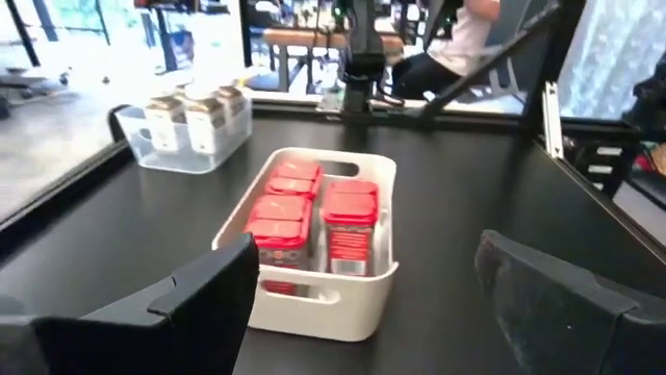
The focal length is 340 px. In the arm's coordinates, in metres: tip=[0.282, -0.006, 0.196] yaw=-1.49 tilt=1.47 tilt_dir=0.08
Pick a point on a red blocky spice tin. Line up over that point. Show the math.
Red blocky spice tin: pixel (350, 211)
Spot straight below the gripper: below the image
Error right in the image ≈ 0.004 m
Error up in the image ≈ 0.165 m
Image right, in the arm's axes = (cos(yaw), sin(yaw)) = (cos(-1.49), sin(-1.49)) = (0.081, -0.997)
Image up, in the arm's axes = (-sin(yaw), cos(yaw)) = (0.997, 0.081)
Move = error right × image right + error up × image up = 0.004 × (0.081, -0.997) + 0.165 × (0.997, 0.081) = (0.165, 0.009) m
Goal = tip + move = (0.282, -0.006) + (0.165, 0.009) = (0.447, 0.003) m
Length of the move = √(0.165² + 0.009²) = 0.165 m
Lined up already (within 0.02 m)? 0.165 ≥ 0.02, so no
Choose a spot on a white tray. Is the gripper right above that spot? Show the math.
White tray: pixel (336, 314)
Spot straight below the gripper: below the image
Error right in the image ≈ -0.005 m
Error up in the image ≈ 0.099 m
Image right, in the arm's axes = (cos(yaw), sin(yaw)) = (cos(-1.49), sin(-1.49)) = (0.081, -0.997)
Image up, in the arm's axes = (-sin(yaw), cos(yaw)) = (0.997, 0.081)
Move = error right × image right + error up × image up = -0.005 × (0.081, -0.997) + 0.099 × (0.997, 0.081) = (0.098, 0.013) m
Goal = tip + move = (0.282, -0.006) + (0.098, 0.013) = (0.380, 0.007) m
Length of the move = √(0.098² + 0.013²) = 0.099 m
Lined up (within 0.02 m)? 0.099 ≥ 0.02, so no
